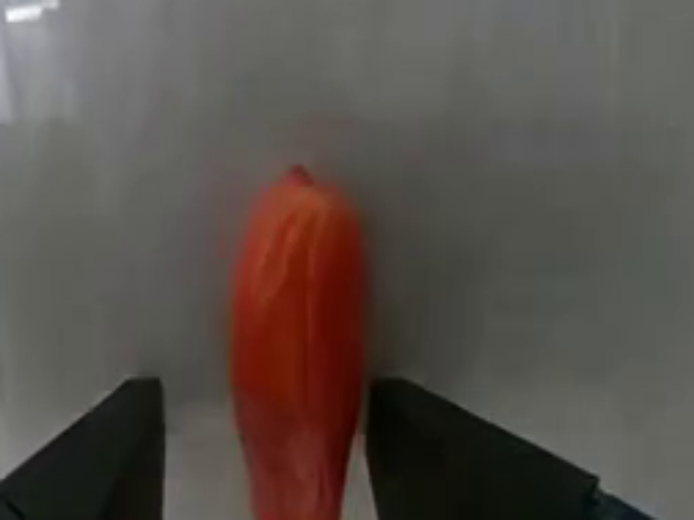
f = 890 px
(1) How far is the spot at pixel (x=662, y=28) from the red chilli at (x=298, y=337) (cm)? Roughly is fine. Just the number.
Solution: 5
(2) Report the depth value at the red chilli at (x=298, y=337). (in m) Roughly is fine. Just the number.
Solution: 0.10
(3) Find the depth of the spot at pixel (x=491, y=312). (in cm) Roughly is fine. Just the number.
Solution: 11
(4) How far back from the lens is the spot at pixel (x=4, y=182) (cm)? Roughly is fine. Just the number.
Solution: 10
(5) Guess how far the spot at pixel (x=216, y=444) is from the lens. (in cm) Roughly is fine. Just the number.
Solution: 11
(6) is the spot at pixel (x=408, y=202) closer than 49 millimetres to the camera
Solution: no
